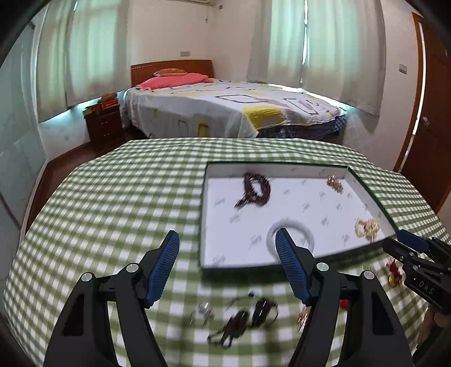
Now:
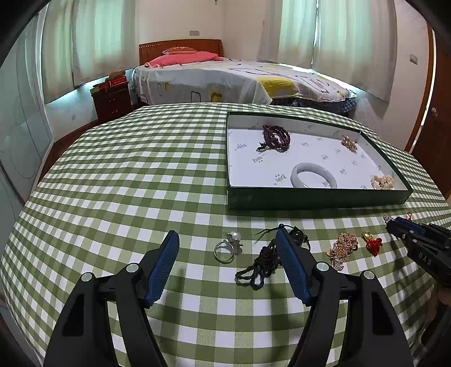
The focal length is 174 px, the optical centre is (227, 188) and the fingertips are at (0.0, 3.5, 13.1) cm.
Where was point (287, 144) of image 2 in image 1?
[267, 196]
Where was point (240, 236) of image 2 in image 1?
[211, 308]
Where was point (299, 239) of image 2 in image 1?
[265, 310]
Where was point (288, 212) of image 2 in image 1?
[260, 276]
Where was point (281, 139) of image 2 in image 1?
[261, 190]
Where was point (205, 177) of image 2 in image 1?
[183, 240]
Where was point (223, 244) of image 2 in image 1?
[197, 312]
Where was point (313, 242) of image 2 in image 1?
[281, 308]
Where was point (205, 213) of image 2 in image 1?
[182, 280]
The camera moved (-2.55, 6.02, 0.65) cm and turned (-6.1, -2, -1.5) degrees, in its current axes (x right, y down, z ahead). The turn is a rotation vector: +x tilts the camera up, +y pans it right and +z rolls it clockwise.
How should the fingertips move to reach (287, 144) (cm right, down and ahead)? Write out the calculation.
Same point in image 1: (267, 196)
Lens distortion: too large to triangulate
Estimated depth ≈ 27.6 cm
Right of the camera ≈ 10.2 cm
Down from the camera ≈ -7.6 cm
Offset = (right, down, depth) - fingertips = (10.2, -7.6, 27.6) - (0.0, 3.5, 13.1) = (10.2, -11.1, 14.5) cm
Between the fingers? no
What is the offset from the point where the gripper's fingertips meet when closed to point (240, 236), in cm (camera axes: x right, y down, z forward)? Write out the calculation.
Same point in image 1: (211, 308)
Lens distortion: too large to triangulate
Estimated depth ≈ 15.0 cm
Right of the camera = (x - centre x) · depth / focal length = (240 - 227) · 15.0 / 174 = 1.1 cm
Down from the camera = (y - centre y) · depth / focal length = (236 - 188) · 15.0 / 174 = 4.1 cm
Offset = (right, down, depth) - fingertips = (1.1, 4.1, 15.0) - (0.0, 3.5, 13.1) = (1.1, 0.6, 1.9) cm
Between the fingers? no
